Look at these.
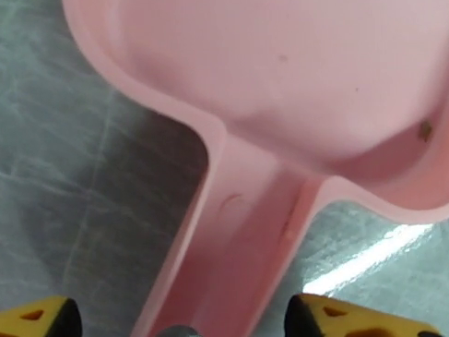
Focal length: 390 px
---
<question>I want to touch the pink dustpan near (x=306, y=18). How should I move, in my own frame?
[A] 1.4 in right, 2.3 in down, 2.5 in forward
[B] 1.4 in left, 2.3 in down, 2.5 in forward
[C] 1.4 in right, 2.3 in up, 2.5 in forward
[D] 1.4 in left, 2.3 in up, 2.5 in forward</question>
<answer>C</answer>
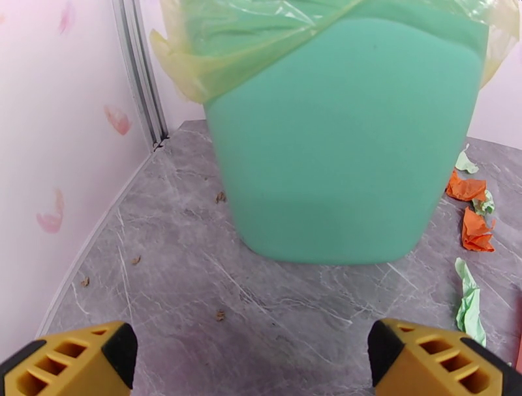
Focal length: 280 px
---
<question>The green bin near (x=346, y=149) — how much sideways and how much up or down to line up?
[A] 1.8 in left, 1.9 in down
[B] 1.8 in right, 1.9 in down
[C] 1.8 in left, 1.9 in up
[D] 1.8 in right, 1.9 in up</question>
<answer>D</answer>
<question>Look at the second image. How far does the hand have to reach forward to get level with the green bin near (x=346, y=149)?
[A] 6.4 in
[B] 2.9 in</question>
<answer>B</answer>
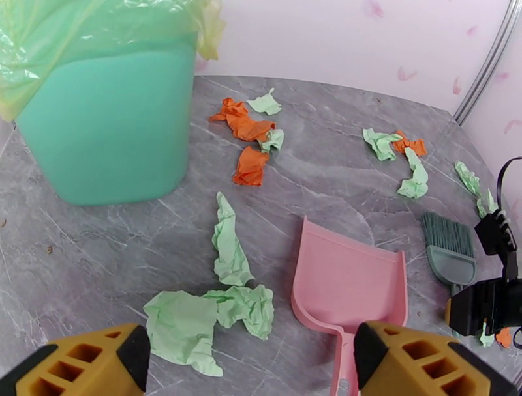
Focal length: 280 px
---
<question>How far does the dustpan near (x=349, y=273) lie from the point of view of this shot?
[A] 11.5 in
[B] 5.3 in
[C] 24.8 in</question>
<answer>A</answer>
